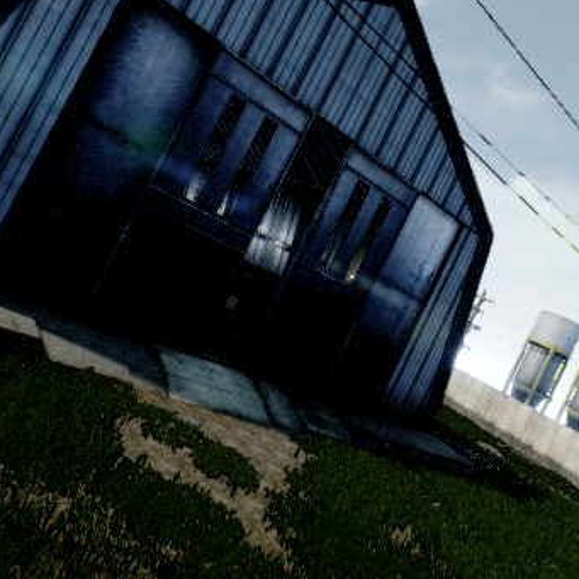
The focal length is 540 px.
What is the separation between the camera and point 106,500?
10312mm

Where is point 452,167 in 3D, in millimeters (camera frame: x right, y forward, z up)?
(7922, 25761, 6032)

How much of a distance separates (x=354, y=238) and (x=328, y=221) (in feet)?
5.47

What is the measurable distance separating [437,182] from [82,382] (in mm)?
18228

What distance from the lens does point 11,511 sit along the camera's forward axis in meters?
8.76

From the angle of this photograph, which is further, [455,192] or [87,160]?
[455,192]

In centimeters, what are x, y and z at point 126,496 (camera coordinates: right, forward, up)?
(-306, 1070, -383)

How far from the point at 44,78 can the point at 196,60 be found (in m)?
5.13

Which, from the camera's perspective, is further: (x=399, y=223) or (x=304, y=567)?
(x=399, y=223)

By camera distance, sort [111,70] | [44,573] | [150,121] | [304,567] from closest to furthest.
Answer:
[44,573], [304,567], [111,70], [150,121]

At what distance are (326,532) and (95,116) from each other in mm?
14074

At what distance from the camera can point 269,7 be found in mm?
18709

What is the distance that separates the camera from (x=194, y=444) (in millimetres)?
14558

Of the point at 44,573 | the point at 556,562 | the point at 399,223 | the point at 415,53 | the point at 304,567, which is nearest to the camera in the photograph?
the point at 44,573

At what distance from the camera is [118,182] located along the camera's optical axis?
18.4 meters

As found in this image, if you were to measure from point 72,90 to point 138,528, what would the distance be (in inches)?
497

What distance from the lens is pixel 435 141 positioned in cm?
2472

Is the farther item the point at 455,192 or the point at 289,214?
the point at 289,214

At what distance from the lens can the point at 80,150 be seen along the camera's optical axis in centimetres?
1751

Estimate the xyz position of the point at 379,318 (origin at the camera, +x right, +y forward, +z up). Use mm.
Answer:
(4335, 26158, -1229)

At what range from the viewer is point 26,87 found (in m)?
15.7

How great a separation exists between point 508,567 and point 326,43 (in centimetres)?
1872

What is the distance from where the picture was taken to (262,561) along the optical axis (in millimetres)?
10970
